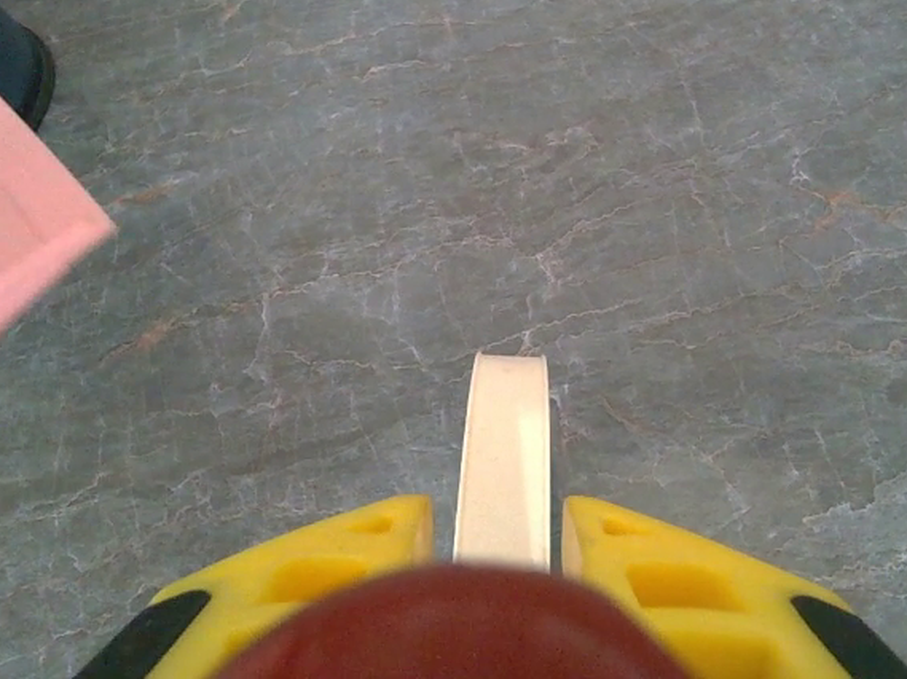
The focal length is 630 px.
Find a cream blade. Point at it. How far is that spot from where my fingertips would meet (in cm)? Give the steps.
Where the fingertips would meet: at (501, 525), depth: about 9.3 cm
Cream blade: at (506, 440), depth: about 18.1 cm
Forward = object depth - fingertip depth = 18.1 - 9.3 = 8.8 cm
Right of the fingertips: about 0.2 cm
Down from the fingertips: about 0.8 cm
Straight-line distance = sqrt(forward^2 + right^2 + down^2) = sqrt(8.8^2 + 0.2^2 + 0.8^2) = 8.8 cm
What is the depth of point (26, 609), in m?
0.264
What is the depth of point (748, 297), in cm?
29.6
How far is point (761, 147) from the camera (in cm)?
33.7
